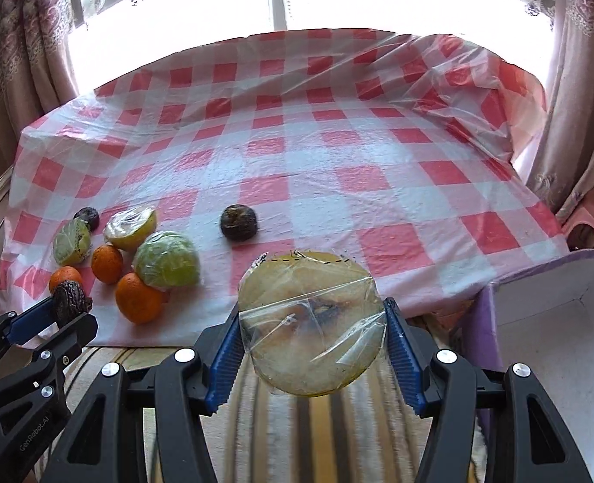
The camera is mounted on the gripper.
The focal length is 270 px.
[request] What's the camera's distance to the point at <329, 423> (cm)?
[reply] Depth: 12.1 cm.
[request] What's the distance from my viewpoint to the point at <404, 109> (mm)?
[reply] Estimated at 456 mm.
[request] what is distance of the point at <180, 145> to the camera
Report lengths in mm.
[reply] Approximately 433 mm.
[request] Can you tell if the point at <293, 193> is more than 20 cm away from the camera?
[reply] yes
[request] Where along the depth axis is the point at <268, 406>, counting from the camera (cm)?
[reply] Maybe 12.9 cm.
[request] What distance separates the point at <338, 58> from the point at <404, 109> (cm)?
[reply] I'd say 20.7 cm.
